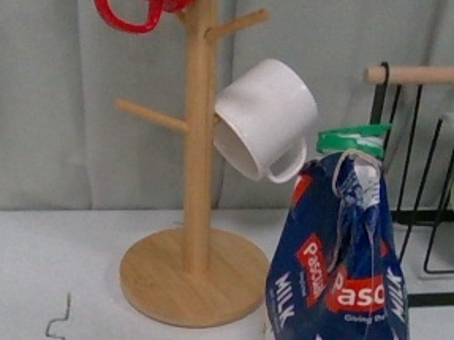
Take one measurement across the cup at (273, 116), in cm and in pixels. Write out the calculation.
True size: about 8.1 cm
Opposite edges: (228, 162), (305, 86)
Apparent size = sqrt((305 - 228)^2 + (162 - 86)^2) = 108 px
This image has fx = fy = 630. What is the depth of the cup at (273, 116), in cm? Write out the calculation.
Distance from the camera = focal length * true size / apparent size = 630 * 8.1 / 108 = 47.2 cm
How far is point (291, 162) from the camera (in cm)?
50.0
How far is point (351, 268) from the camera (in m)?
0.258
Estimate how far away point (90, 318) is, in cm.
48.2
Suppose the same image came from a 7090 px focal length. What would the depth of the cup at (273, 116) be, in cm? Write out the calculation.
Distance from the camera = focal length * true size / apparent size = 7090 * 8.1 / 108 = 531.8 cm
